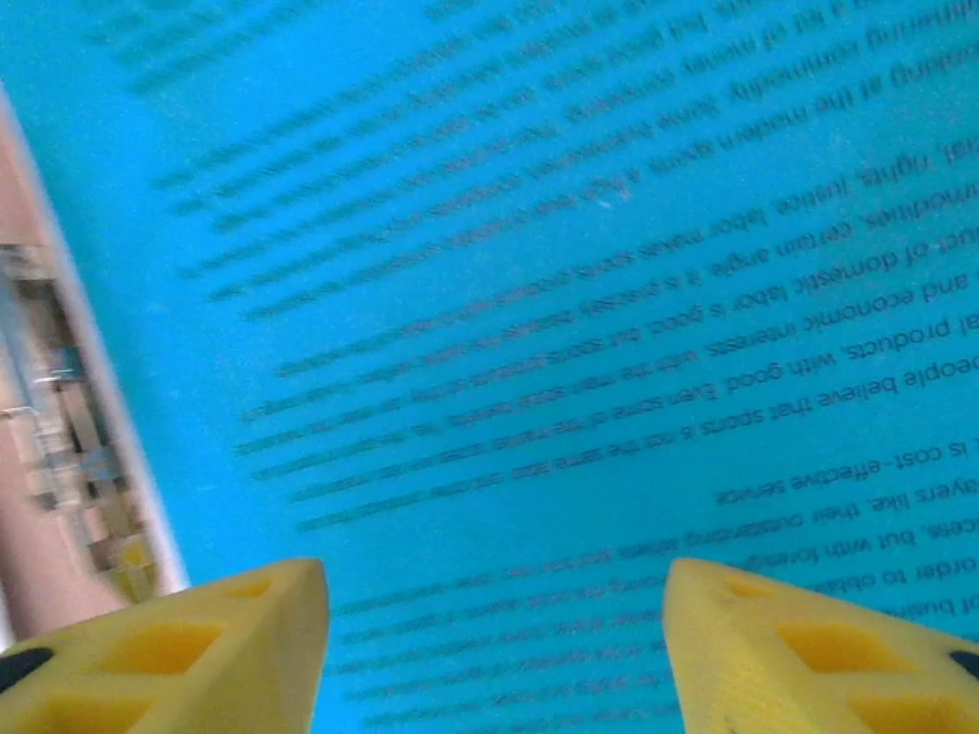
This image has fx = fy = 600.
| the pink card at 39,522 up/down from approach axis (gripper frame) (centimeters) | 3 down |
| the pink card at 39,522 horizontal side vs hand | left |
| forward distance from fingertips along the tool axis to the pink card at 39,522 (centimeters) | 5 |
